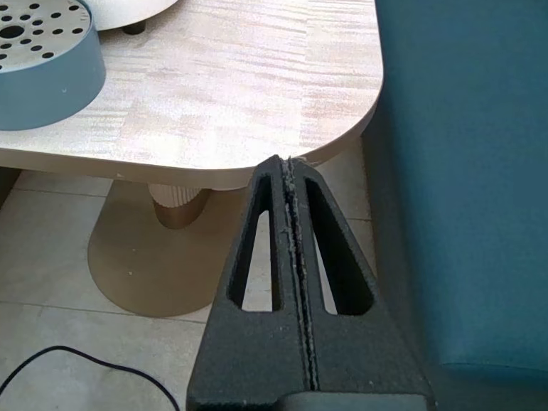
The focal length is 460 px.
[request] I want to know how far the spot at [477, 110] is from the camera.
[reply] about 80.2 cm
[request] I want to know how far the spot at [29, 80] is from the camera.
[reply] about 29.1 cm
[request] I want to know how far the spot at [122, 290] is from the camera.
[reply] about 105.1 cm
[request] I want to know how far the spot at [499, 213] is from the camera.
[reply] about 66.3 cm
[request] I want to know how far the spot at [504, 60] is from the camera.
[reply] about 89.8 cm
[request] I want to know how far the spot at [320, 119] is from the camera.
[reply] about 32.9 cm
